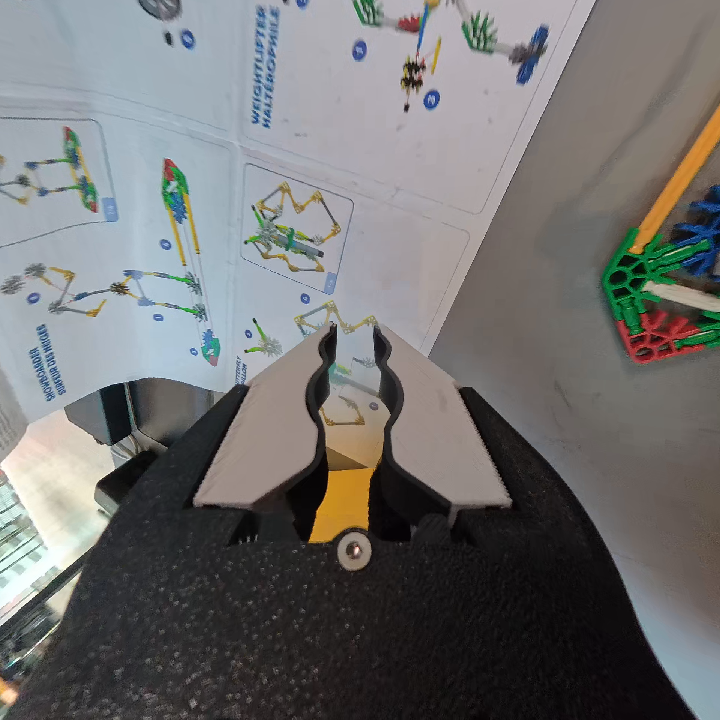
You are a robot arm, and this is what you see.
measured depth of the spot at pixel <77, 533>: 3278 millimetres
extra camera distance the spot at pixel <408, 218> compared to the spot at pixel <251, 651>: 114 millimetres
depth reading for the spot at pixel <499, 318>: 162 millimetres
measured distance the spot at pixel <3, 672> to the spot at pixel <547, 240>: 3455 millimetres
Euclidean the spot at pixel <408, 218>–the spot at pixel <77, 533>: 4809 millimetres
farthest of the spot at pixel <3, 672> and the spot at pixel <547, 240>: the spot at pixel <3, 672>
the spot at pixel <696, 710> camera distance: 227 millimetres
